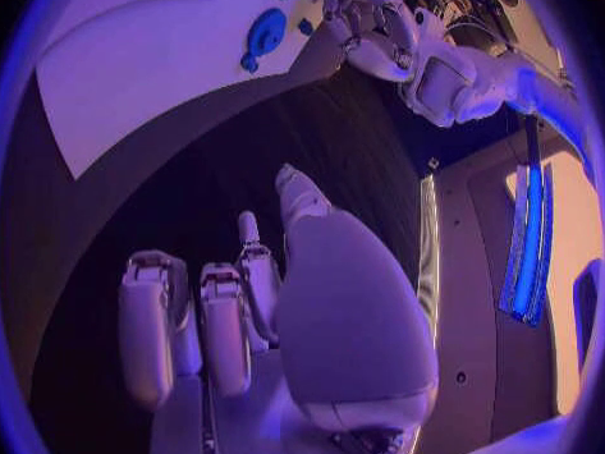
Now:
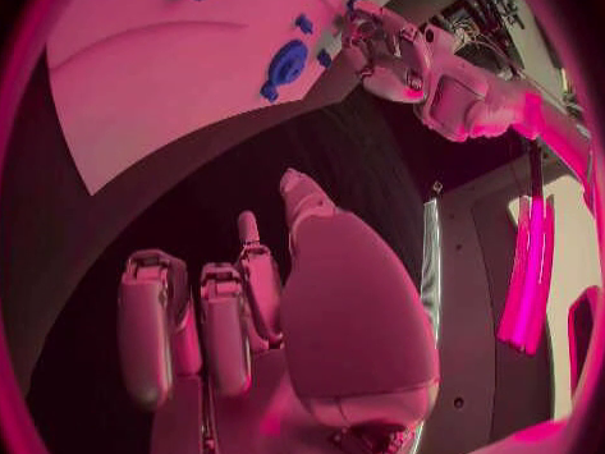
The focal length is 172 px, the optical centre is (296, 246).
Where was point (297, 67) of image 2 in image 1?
[276, 36]
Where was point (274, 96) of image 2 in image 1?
[254, 68]
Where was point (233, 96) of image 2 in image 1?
[212, 70]
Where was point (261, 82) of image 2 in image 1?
[240, 54]
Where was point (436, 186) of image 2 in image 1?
[432, 162]
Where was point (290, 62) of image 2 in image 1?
[269, 31]
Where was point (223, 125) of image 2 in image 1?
[205, 102]
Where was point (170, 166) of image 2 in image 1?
[154, 146]
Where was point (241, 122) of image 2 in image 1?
[223, 98]
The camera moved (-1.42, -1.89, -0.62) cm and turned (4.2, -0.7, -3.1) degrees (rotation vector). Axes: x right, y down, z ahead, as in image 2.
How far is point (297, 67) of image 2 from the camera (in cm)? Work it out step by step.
Same point in image 1: (276, 36)
Lens distortion: too large to triangulate
Depth by eye ≈ 18.0 cm
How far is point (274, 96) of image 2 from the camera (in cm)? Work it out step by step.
Same point in image 1: (254, 68)
Lens distortion: too large to triangulate
Depth by eye ≈ 20.8 cm
